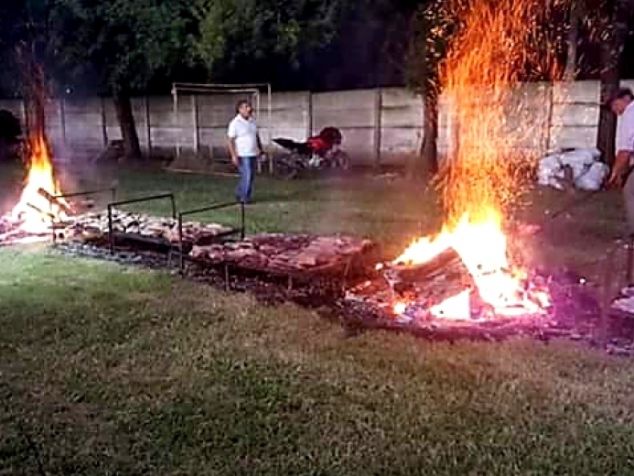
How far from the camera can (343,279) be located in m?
6.36

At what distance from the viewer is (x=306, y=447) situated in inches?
139

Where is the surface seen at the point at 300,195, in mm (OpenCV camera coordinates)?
(-276, -712, 12250)

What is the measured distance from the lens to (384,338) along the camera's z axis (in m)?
5.00

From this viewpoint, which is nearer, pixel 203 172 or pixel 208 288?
pixel 208 288

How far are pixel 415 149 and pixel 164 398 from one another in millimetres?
12513

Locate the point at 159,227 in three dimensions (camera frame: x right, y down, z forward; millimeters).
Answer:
(-1668, -111, 7735)

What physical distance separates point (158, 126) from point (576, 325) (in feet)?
55.8

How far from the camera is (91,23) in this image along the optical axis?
17.9m

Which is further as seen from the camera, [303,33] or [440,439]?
[303,33]

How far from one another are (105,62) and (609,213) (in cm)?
1338

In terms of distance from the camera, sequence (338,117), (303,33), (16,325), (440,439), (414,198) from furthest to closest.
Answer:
(338,117), (303,33), (414,198), (16,325), (440,439)

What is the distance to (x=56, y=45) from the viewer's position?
18676mm

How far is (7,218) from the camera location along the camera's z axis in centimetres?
1011

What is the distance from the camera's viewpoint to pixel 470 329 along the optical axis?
5.07 meters

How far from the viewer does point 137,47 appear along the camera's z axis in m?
17.5

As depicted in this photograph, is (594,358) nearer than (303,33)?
Yes

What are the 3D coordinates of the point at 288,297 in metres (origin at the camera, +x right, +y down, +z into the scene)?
(-0.23, 0.49, 5.98)

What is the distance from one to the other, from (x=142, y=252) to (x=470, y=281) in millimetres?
3784

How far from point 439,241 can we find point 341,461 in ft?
11.1

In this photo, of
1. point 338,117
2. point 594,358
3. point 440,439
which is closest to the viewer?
point 440,439

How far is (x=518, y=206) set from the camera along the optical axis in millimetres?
10773

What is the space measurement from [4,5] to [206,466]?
62.3ft
